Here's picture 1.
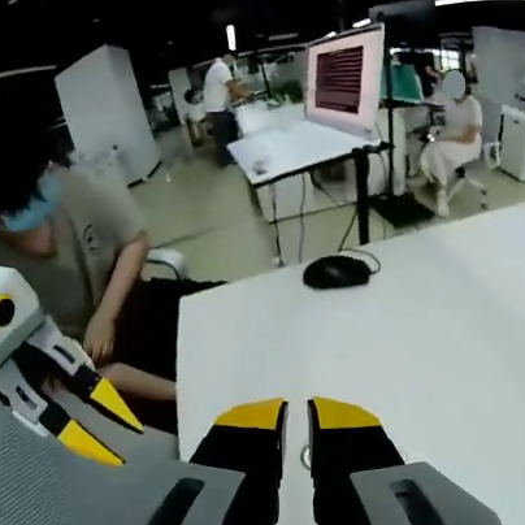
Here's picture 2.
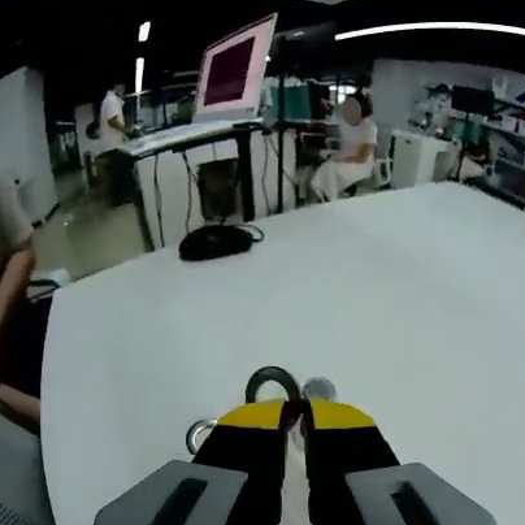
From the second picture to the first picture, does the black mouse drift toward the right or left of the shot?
Right
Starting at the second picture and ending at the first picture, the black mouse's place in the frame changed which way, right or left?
Right
